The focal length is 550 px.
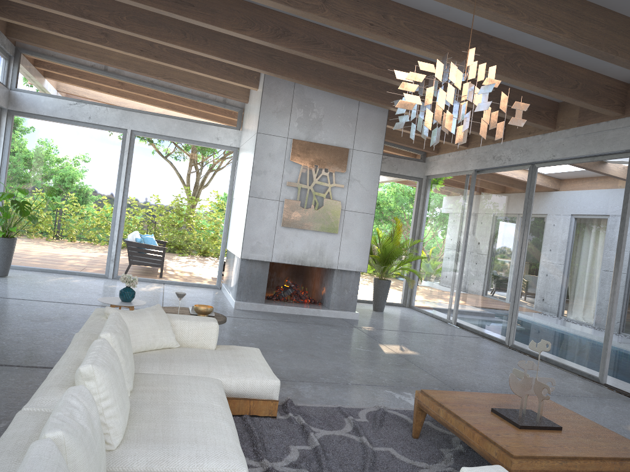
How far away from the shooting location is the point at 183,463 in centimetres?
235

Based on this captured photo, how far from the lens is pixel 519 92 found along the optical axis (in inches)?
287

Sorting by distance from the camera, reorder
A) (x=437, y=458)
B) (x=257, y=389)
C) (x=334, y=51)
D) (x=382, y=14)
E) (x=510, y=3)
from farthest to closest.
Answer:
1. (x=334, y=51)
2. (x=382, y=14)
3. (x=510, y=3)
4. (x=257, y=389)
5. (x=437, y=458)

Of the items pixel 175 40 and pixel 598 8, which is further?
pixel 175 40

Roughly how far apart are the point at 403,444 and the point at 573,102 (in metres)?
4.60

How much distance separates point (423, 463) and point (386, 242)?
22.4 feet

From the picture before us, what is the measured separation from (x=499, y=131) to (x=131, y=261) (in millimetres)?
8160

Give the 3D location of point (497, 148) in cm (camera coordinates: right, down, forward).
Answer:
(293, -141, 877)

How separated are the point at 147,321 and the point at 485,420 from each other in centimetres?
244

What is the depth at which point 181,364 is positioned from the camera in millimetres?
3765

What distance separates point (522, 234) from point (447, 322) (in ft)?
7.72

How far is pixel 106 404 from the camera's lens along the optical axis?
2.34 metres

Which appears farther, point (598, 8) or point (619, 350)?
point (619, 350)

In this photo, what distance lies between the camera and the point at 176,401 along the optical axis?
3.00m

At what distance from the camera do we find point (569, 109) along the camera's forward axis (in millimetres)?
7248

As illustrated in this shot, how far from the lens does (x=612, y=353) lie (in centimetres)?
918

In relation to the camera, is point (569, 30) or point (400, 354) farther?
point (400, 354)

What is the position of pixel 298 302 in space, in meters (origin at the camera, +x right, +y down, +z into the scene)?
(-0.27, 1.08, 8.94)

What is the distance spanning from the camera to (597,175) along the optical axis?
22.5 feet

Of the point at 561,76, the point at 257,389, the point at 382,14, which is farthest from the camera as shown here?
the point at 561,76

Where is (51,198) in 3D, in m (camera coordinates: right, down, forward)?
(-4.58, -0.66, 9.48)

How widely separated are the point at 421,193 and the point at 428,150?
1.00m

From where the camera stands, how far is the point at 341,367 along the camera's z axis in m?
5.55
